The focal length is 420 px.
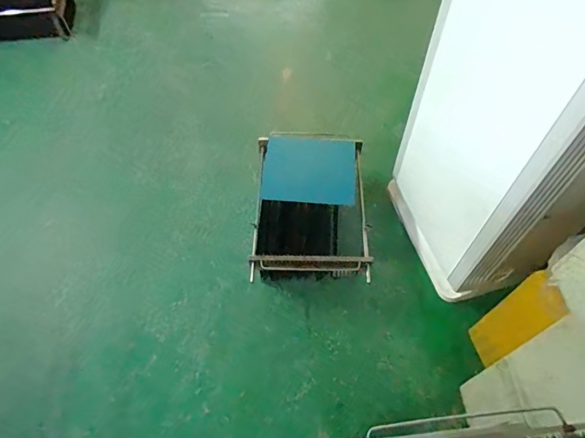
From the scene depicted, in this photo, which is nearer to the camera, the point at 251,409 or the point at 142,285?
the point at 251,409

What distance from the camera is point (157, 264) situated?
1721 mm

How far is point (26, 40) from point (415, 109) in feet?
6.761

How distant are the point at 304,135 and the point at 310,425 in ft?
3.605

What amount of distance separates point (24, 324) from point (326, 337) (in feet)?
3.590

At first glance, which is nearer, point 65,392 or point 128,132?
point 65,392

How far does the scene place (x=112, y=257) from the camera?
1.740m

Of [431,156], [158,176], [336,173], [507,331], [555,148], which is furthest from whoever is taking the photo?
[158,176]

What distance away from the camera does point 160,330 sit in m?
1.556

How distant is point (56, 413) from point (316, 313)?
92.9 centimetres

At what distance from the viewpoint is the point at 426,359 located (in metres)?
1.511

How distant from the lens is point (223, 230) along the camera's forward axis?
5.800 ft

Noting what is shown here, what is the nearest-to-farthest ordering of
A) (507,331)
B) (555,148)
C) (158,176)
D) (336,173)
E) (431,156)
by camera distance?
1. (555,148)
2. (507,331)
3. (431,156)
4. (336,173)
5. (158,176)

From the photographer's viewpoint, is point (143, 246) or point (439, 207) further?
point (143, 246)

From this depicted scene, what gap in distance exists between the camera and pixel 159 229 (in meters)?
1.808

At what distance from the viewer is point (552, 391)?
2.584 ft

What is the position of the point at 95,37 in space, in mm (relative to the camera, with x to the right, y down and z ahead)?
(-1077, -1003, 2370)

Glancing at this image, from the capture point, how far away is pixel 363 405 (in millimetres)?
1412

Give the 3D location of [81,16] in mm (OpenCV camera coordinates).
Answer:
(-1139, -1097, 2337)

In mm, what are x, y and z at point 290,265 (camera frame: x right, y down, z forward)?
(-4, 164, 1485)

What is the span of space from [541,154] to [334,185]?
807 millimetres

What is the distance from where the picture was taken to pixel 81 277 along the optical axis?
5.540 feet

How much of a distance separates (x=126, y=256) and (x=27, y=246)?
39.4 cm
